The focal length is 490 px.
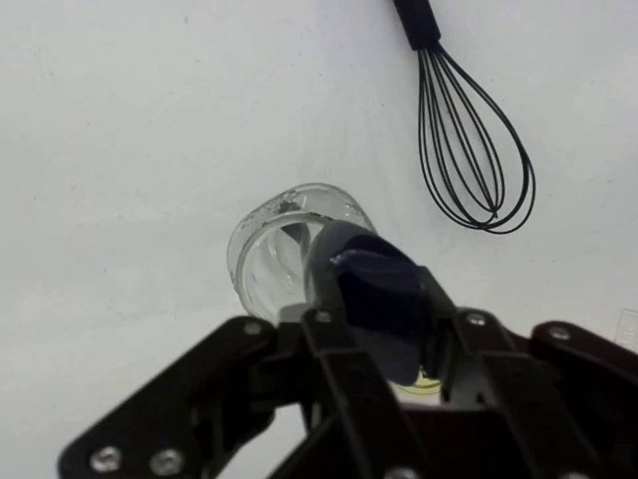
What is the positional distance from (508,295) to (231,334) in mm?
324

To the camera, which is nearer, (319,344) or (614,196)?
(319,344)

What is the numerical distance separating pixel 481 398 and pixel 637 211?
0.344 meters

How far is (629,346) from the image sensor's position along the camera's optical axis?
0.386 metres

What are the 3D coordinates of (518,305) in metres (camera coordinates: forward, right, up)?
(0.391, 0.155, -0.051)

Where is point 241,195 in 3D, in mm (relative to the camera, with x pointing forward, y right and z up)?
(402, -65, 36)

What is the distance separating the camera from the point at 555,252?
38.5cm

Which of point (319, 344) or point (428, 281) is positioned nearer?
point (319, 344)

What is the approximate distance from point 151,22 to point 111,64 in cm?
4.8

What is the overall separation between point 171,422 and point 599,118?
1.281 ft

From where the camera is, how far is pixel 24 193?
0.415m

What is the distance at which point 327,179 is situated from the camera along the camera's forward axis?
0.394 m

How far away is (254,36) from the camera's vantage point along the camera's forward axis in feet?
1.274

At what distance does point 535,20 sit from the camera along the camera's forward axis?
37.2 cm

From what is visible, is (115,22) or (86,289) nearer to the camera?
(115,22)

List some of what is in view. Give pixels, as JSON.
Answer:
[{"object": "bottle", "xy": [264, 267]}]

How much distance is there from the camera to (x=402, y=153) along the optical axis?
0.389m

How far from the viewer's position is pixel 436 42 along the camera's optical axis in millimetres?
373
